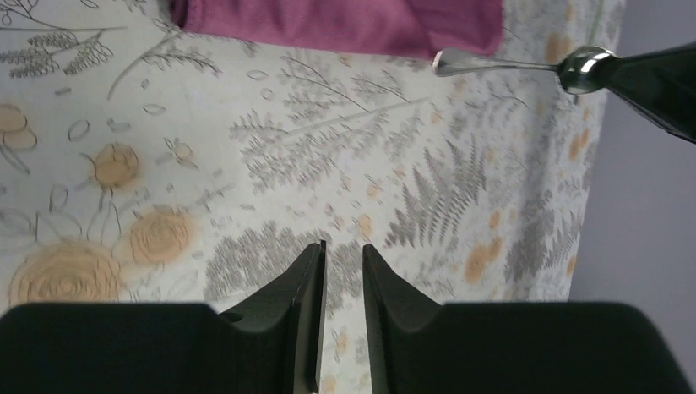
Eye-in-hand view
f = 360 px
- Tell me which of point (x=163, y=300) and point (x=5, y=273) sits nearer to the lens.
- Point (x=5, y=273)
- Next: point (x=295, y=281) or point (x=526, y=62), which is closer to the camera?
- Point (x=295, y=281)
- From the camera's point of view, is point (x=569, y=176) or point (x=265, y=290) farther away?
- Point (x=569, y=176)
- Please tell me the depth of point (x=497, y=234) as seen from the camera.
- About 42.6 cm
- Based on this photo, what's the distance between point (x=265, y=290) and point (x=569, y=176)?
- About 58.5 cm
